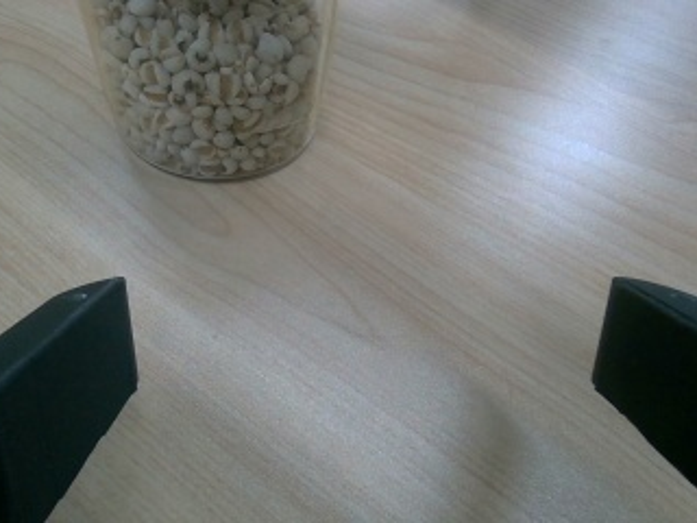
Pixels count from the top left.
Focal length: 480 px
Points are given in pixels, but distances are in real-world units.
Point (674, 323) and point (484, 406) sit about 0.051m from each other.
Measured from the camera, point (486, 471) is 0.108m away.
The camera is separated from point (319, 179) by 0.149m.
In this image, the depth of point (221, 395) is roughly 0.108m.
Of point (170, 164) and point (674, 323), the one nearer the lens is point (674, 323).
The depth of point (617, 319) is 0.087m.
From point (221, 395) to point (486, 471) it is 0.063m.
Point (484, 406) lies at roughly 0.117m from the camera.
